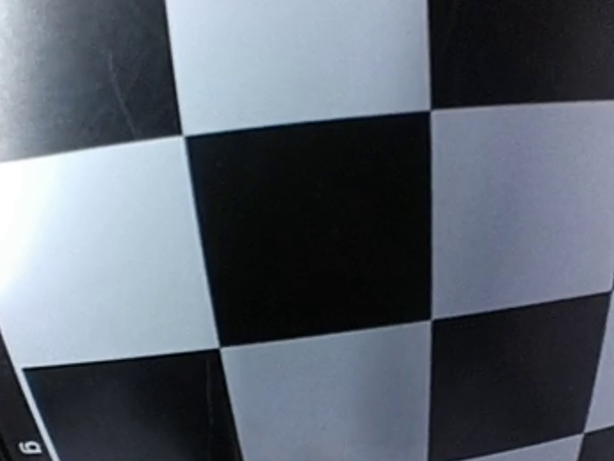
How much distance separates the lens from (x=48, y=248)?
7.8 cm

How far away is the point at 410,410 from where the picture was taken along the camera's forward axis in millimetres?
95

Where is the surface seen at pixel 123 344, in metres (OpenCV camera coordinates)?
(-0.027, 0.016, 0.085)

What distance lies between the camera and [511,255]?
86mm

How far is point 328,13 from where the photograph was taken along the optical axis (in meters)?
0.070

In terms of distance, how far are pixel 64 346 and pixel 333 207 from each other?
1.74 inches

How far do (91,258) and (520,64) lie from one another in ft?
0.206

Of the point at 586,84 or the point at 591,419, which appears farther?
the point at 591,419

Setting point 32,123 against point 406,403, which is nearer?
point 32,123

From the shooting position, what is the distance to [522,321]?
0.298 feet

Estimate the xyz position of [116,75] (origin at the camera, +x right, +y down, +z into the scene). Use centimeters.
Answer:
(-2.3, -1.9, 7.1)

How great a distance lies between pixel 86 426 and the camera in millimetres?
90

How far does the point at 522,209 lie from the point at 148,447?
0.069 metres

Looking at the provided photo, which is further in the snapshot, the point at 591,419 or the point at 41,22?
the point at 591,419

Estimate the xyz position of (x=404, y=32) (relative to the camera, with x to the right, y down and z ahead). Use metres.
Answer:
(0.012, -0.025, 0.072)

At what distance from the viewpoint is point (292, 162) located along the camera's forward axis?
7.7 centimetres

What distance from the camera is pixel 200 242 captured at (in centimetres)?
8.0

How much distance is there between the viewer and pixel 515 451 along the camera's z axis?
10.3 cm

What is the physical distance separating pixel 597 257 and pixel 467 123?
0.032m

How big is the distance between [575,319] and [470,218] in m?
0.028
